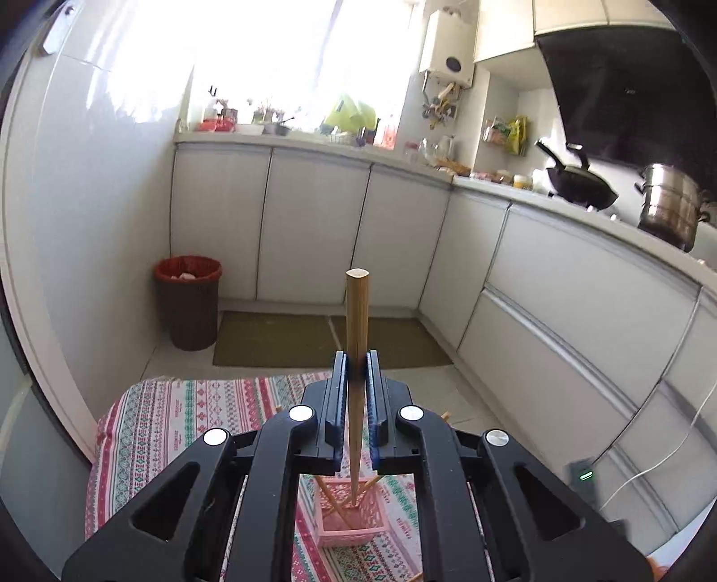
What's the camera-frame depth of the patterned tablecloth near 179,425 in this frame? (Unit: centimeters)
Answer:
36.9 centimeters.
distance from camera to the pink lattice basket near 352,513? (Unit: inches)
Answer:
12.0 inches.
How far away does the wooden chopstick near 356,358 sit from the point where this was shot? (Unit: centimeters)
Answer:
10.9 centimeters.
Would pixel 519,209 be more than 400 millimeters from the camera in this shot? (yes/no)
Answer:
Yes.
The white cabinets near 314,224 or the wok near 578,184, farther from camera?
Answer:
The white cabinets.
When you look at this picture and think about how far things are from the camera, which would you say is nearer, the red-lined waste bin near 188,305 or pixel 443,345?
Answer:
The red-lined waste bin near 188,305.
